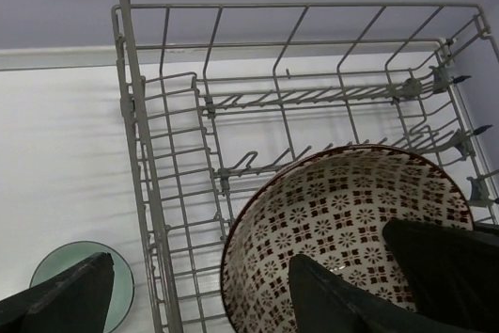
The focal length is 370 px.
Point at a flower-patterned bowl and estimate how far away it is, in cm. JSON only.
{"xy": [324, 209], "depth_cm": 20.3}
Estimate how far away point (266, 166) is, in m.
0.526
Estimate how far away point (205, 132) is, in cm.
52.1
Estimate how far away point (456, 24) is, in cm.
55.1
